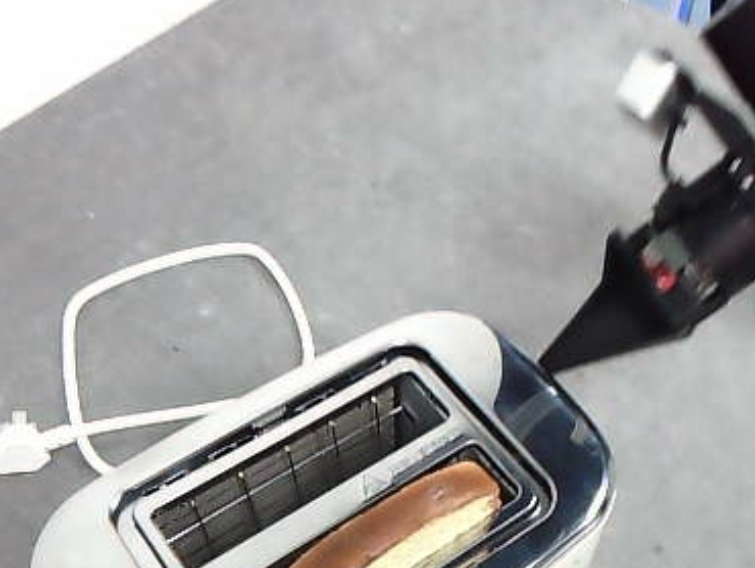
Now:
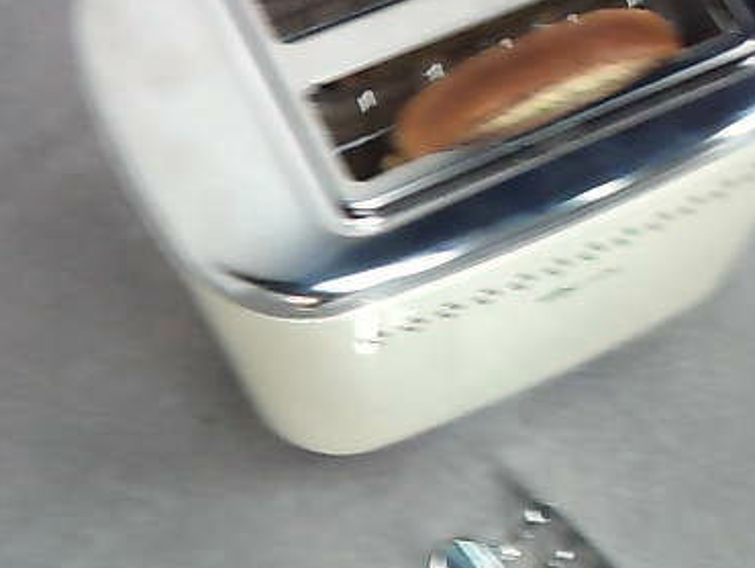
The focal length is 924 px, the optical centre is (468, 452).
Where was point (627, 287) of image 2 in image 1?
out of view
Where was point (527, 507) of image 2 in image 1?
out of view
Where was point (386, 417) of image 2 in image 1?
out of view
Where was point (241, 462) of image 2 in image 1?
out of view
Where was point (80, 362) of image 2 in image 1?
out of view
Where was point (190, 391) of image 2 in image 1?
out of view
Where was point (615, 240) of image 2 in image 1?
out of view
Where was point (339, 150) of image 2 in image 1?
out of view
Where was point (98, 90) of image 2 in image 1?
out of view
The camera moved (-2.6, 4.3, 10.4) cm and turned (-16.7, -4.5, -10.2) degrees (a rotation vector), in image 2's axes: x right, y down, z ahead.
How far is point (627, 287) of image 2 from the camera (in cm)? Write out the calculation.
Match in image 1: out of view, so can't triangulate
Depth ≈ 36.9 cm
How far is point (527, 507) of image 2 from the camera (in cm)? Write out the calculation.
Match in image 1: out of view, so can't triangulate
Depth ≈ 43.7 cm
